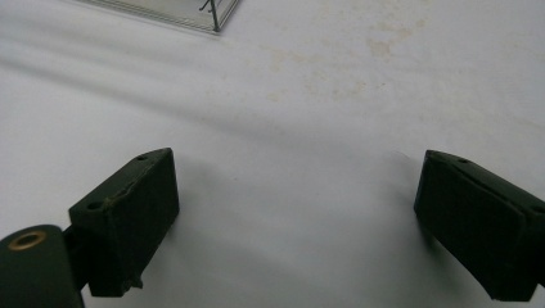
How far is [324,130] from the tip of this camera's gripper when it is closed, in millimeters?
21

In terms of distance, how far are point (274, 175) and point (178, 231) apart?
4.0 cm

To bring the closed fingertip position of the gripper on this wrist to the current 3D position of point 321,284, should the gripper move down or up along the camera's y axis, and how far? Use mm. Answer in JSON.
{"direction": "down", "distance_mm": 36}

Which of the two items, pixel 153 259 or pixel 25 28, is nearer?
pixel 153 259

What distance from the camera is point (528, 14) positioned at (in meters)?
0.148

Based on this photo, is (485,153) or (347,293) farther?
(485,153)

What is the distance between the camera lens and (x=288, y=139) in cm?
11.4

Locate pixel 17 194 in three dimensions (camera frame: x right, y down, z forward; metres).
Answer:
(-0.095, 0.015, 0.103)

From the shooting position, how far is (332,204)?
0.102 m

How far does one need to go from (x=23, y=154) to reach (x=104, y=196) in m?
0.079

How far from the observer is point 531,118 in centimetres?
11.8

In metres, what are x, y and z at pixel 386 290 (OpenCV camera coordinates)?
(0.037, 0.044, 0.089)

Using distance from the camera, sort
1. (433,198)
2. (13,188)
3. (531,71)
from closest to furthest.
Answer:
1. (433,198)
2. (13,188)
3. (531,71)

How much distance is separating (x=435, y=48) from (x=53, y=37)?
19.1cm

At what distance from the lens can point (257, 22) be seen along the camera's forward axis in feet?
0.472

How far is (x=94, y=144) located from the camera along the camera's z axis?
0.369ft

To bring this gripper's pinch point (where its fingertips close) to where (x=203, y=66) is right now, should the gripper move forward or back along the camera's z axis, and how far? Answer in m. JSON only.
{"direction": "forward", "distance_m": 0.018}

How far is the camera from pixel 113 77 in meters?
0.128

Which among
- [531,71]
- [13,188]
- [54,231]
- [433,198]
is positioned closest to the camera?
[54,231]

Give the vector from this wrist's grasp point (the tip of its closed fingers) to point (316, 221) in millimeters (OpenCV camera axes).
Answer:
(7, 17, -13)

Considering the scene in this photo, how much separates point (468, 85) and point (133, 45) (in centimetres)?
16.0

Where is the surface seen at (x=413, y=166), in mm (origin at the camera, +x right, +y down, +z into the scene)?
(55, 5, 109)

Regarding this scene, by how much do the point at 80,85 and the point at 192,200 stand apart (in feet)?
0.260

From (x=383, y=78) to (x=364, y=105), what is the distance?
1.9 cm

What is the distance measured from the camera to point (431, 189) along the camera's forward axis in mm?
83

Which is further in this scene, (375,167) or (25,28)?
(25,28)

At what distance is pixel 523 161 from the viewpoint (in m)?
0.109
